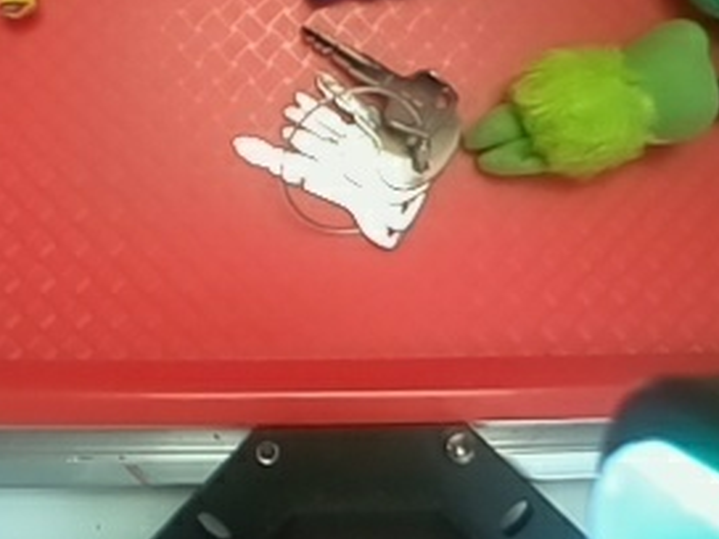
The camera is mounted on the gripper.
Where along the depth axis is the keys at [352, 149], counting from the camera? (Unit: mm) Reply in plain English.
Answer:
The camera sees the keys at [352, 149] at a depth of 282 mm.
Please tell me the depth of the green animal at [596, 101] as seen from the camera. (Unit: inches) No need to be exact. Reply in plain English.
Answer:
The distance from the camera to the green animal at [596, 101] is 10 in.
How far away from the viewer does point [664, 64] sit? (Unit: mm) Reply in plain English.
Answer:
Relative to the camera, point [664, 64] sits at a depth of 260 mm.
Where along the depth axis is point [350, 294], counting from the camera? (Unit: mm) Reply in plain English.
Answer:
In camera coordinates, point [350, 294] has a depth of 286 mm.
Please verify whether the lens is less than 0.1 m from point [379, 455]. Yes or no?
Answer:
no
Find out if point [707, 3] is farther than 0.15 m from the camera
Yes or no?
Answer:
yes
